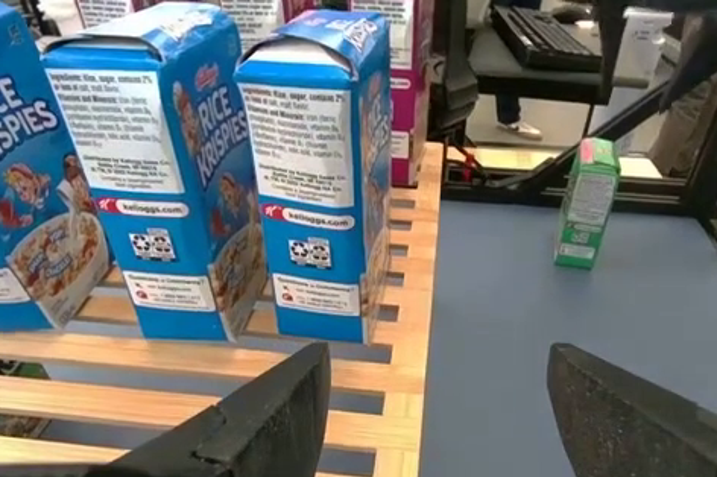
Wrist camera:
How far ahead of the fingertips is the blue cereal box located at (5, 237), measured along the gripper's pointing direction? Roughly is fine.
approx. 9 cm
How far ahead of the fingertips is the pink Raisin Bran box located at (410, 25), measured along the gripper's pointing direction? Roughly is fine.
approx. 21 cm
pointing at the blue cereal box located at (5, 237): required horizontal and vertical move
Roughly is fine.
17 cm left, then 0 cm up
